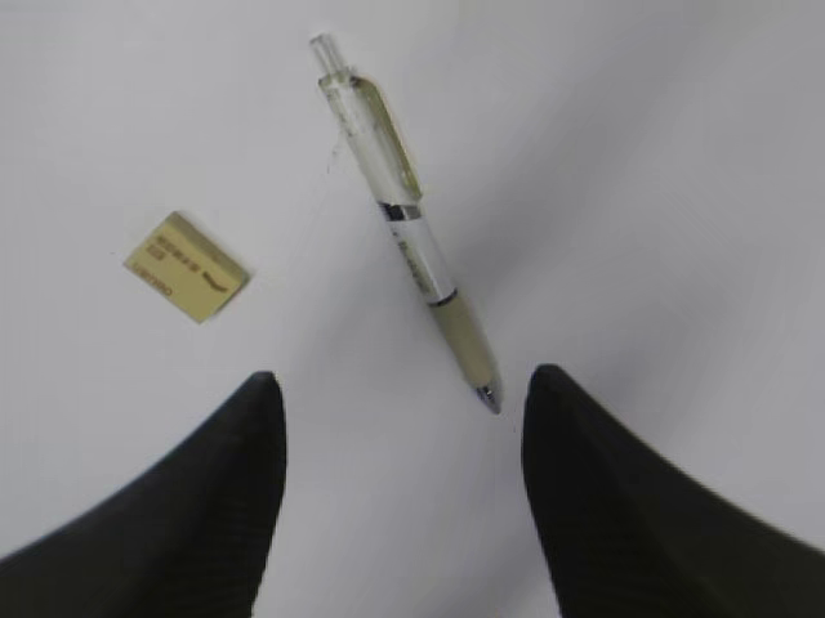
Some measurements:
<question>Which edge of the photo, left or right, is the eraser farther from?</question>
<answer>right</answer>
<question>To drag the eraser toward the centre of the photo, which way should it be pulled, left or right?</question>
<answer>right</answer>
